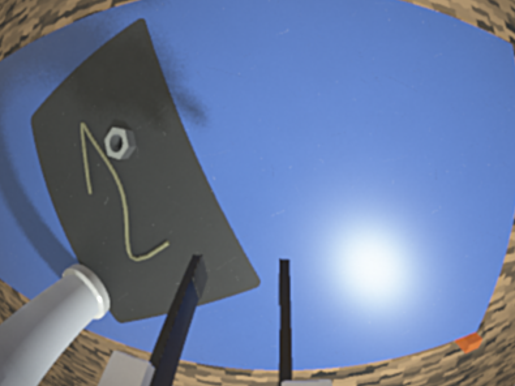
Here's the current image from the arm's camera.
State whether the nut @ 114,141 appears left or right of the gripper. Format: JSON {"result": "left"}
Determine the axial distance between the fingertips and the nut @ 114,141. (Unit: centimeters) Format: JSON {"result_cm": 13.7}
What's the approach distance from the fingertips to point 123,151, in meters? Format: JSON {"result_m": 0.126}
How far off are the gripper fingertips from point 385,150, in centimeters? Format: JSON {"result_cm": 19.8}
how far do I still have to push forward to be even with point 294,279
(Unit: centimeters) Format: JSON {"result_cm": 10.5}
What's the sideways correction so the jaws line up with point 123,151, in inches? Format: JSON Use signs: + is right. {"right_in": -6.0}
